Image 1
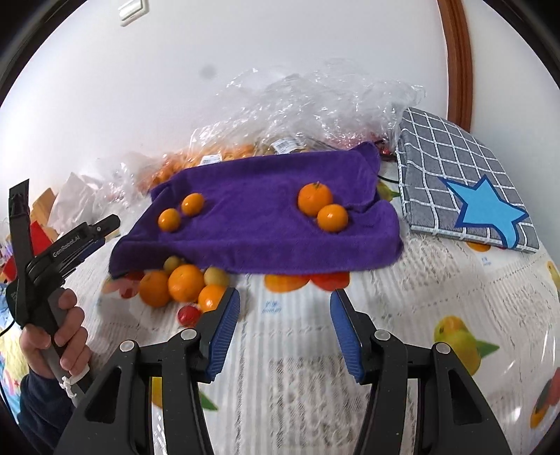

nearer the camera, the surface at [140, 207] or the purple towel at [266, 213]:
the purple towel at [266, 213]
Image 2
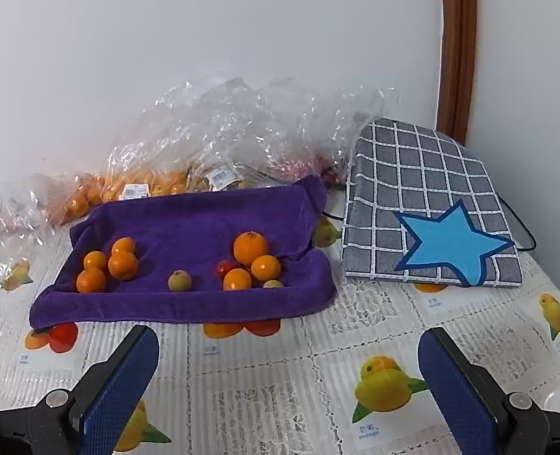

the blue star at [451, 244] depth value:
15.1 inches
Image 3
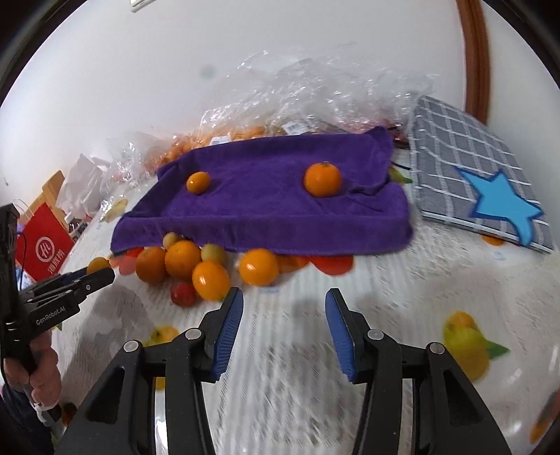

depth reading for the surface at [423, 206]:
7.4 inches
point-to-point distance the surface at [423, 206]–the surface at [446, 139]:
7.3 inches
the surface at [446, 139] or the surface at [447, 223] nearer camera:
the surface at [447, 223]
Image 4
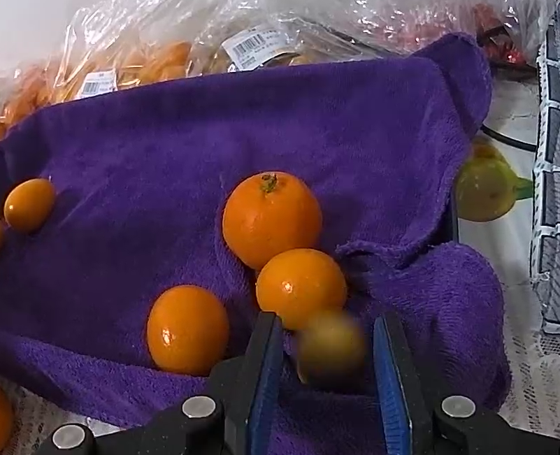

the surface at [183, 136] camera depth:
11.4 inches
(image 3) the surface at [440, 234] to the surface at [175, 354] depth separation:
4.7 inches
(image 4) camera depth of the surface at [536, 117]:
8.9 inches
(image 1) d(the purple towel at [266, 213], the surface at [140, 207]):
11.5 inches
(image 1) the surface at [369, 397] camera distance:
4.5 inches
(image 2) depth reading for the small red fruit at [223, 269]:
15.0 inches
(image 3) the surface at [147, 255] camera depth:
7.4 inches
